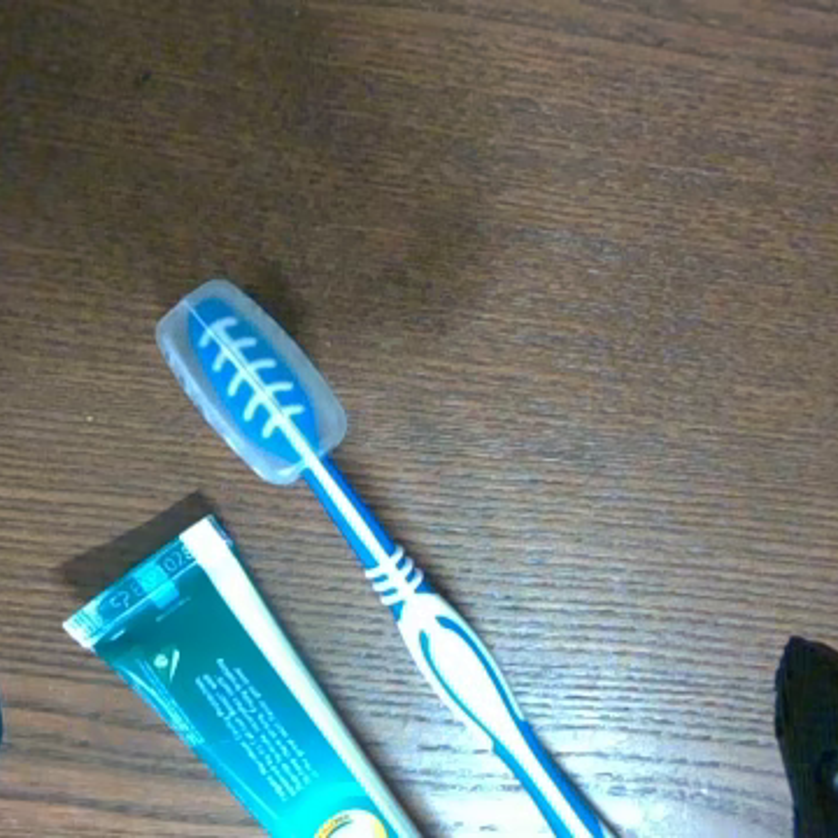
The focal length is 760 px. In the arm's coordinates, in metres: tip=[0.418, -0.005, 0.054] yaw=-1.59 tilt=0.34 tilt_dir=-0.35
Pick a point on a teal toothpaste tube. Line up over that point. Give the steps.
Teal toothpaste tube: at (182, 629)
Going straight down, the gripper lands at: (325, 554)
Gap right in the image ~ -0.028 m
Gap up in the image ~ -0.013 m
Image right, in the arm's axes = (cos(yaw), sin(yaw)) = (cos(-1.59), sin(-1.59)) = (-0.019, -1.000)
Image up, in the arm's axes = (-sin(yaw), cos(yaw)) = (1.000, -0.019)
Move = gap right * image right + gap up * image up = -0.028 * (-0.019, -1.000) + (-0.013) * (1.000, -0.019) = (-0.012, 0.028) m
Goal = tip + move = (0.418, -0.005) + (-0.012, 0.028) = (0.406, 0.023) m
Length of the move = sqrt((-0.012)**2 + 0.028**2) = 0.030 m
Lined up to begin with (within 0.02 m)? 0.030 >= 0.02, so no
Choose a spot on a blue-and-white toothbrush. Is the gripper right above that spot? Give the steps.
Blue-and-white toothbrush: at (250, 375)
Going straight down, the gripper lands at: (325, 554)
Gap right in the image ~ -0.014 m
Gap up in the image ~ 0.038 m
Image right, in the arm's axes = (cos(yaw), sin(yaw)) = (cos(-1.59), sin(-1.59)) = (-0.019, -1.000)
Image up, in the arm's axes = (-sin(yaw), cos(yaw)) = (1.000, -0.019)
Move = gap right * image right + gap up * image up = -0.014 * (-0.019, -1.000) + 0.038 * (1.000, -0.019) = (0.038, 0.013) m
Goal = tip + move = (0.418, -0.005) + (0.038, 0.013) = (0.456, 0.008) m
Length of the move = sqrt(0.038**2 + 0.013**2) = 0.040 m
Lined up (within 0.02 m)? 0.040 >= 0.02, so no
